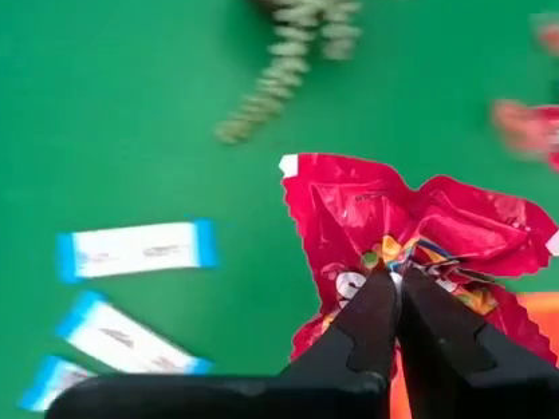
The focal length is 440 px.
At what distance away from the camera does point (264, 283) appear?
320 mm

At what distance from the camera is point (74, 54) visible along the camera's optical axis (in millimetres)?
329

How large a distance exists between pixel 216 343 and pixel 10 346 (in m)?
0.129

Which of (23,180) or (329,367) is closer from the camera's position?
(329,367)

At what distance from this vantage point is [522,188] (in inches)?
13.71

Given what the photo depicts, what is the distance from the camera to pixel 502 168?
0.348m

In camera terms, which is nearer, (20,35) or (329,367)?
(329,367)

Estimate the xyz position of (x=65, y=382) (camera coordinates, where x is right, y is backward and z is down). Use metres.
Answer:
(-0.138, -0.301, 0.113)

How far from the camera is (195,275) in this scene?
317 mm

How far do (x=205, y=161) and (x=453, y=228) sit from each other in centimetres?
23.8

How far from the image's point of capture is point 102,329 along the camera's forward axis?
305 mm

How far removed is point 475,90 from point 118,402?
38.4 centimetres

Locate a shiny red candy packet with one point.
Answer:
(421,218)

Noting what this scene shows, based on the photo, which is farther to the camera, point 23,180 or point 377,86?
point 377,86

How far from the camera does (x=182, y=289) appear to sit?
1.033 feet

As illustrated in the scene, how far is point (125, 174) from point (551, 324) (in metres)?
0.284

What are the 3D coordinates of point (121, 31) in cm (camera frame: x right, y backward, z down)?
(-11.3, -33.4, -13.0)

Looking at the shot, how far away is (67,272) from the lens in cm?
30.8
